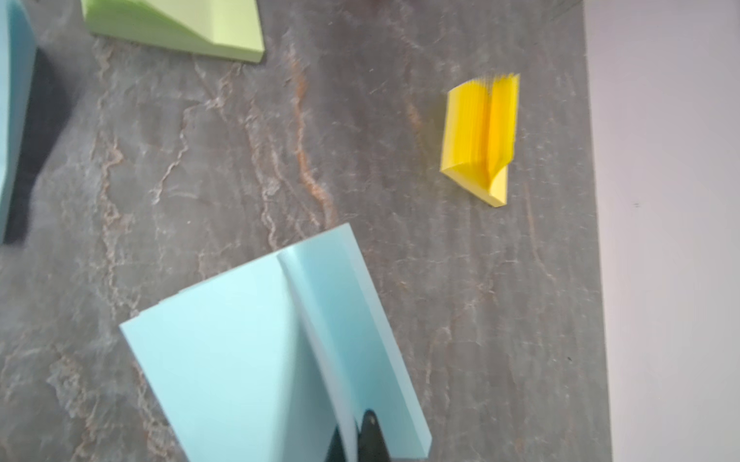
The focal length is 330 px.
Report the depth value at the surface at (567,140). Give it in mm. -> Somewhere near 458 mm.
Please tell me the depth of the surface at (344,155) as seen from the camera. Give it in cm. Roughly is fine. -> 22 cm or so.
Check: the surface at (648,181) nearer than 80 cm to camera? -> yes
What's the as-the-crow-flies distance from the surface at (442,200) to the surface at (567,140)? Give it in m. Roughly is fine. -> It comes to 0.29 m.
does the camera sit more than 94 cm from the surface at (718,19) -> no
